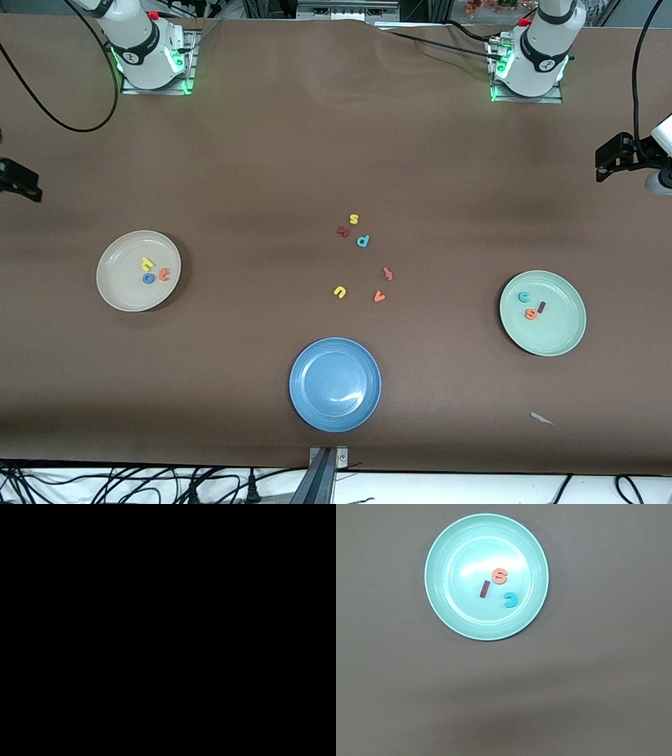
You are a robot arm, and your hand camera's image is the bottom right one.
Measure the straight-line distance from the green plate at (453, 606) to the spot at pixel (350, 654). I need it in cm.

Approx. 20.1 centimetres

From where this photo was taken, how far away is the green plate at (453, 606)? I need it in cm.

Approx. 53.8 centimetres

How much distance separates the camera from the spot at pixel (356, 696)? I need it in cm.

Approx. 56.5 centimetres

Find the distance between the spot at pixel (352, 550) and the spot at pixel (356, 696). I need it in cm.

Approx. 25.0 centimetres

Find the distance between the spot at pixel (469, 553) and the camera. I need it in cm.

Approx. 53.4 centimetres

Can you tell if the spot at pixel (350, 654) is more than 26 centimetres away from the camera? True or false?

True

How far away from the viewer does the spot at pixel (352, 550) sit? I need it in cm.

Approx. 54.7 centimetres

